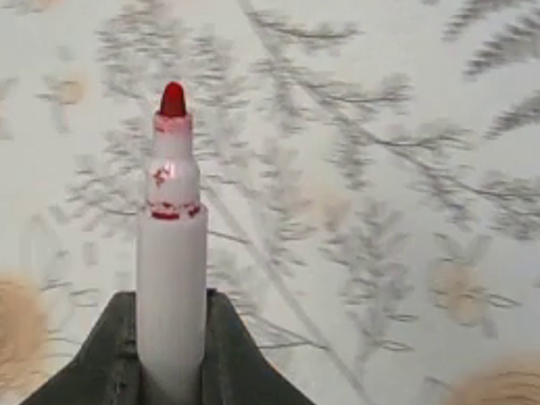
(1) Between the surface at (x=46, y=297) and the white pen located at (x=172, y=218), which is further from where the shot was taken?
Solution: the surface at (x=46, y=297)
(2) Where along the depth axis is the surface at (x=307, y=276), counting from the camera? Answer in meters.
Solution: 0.243 m
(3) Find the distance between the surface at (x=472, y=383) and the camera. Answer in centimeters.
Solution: 22.5 cm
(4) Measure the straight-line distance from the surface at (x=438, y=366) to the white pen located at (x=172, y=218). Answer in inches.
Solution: 5.7 in
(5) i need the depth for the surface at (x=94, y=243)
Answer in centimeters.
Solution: 26.8 cm
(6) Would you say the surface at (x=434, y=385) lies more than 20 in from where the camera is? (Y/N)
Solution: N
